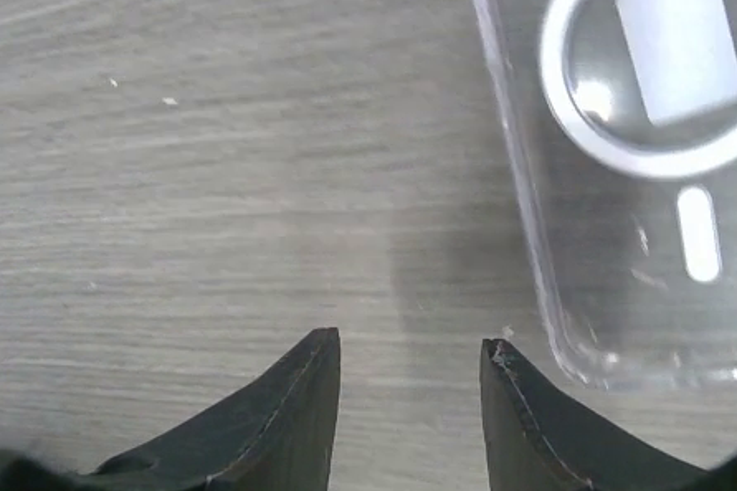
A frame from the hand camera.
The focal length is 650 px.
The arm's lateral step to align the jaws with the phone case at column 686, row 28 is 6.0 centimetres to the right.
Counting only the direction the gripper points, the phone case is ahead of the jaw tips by 4.8 centimetres.
